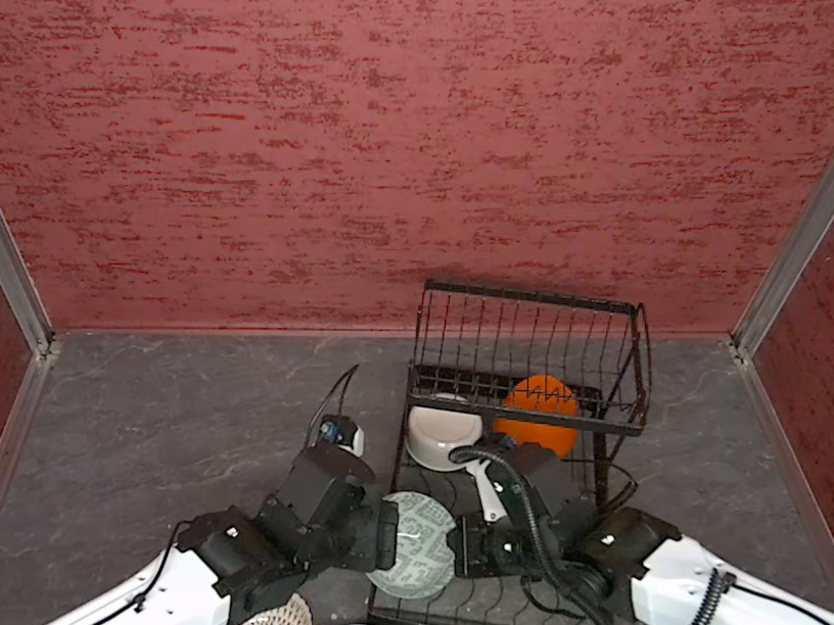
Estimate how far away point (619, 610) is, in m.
0.589
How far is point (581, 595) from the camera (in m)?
0.589
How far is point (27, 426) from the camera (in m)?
1.145
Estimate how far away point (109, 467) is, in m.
1.069
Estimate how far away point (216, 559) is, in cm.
55.3
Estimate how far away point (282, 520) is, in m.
0.604
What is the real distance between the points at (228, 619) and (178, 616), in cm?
4.6
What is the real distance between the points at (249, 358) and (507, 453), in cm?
62.9
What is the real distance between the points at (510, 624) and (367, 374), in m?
0.466
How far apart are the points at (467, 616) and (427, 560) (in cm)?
12.0
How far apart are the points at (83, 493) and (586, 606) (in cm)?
72.6
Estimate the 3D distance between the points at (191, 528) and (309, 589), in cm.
40.8
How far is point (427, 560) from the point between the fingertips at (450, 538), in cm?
4.1
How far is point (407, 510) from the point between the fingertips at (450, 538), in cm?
6.0
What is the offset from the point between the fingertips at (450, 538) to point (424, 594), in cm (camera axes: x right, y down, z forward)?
-3.3, 5.4, -4.1
